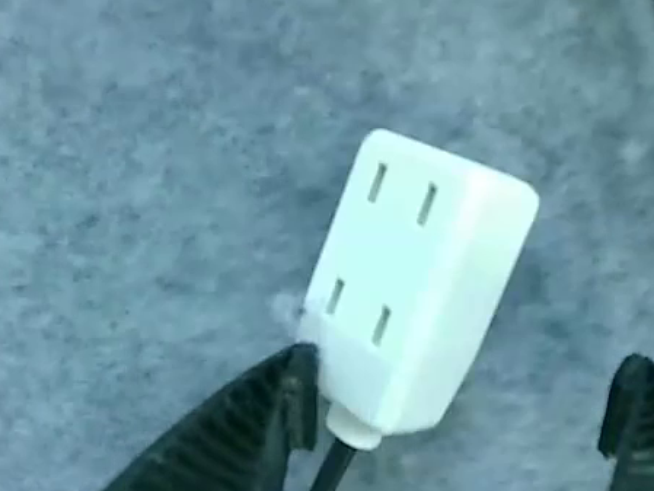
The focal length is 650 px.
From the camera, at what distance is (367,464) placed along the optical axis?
0.137 metres

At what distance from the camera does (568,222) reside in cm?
12.5

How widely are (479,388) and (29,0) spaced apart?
0.420ft

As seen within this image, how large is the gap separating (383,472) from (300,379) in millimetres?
37

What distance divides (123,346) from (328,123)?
0.067 m

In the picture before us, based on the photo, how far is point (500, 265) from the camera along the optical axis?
11.5cm

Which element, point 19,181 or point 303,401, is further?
point 19,181

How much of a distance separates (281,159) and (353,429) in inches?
2.22

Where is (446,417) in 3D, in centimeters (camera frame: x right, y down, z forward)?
(2.4, 3.5, 13.3)

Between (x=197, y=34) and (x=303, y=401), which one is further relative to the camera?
(x=197, y=34)

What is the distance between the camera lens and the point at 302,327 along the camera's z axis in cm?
13.5

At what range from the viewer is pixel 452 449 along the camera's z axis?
0.133m

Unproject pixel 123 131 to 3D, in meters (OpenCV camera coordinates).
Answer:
(-0.044, -0.025, 0.146)

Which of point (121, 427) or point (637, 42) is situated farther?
point (121, 427)

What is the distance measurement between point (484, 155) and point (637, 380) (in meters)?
0.051

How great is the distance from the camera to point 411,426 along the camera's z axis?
120 millimetres

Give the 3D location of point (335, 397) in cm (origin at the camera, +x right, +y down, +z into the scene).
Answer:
(0.2, 2.9, 12.4)

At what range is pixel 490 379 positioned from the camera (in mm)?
131

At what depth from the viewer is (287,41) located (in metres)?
0.137

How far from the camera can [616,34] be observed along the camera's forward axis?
0.121m

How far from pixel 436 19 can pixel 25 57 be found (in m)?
0.091
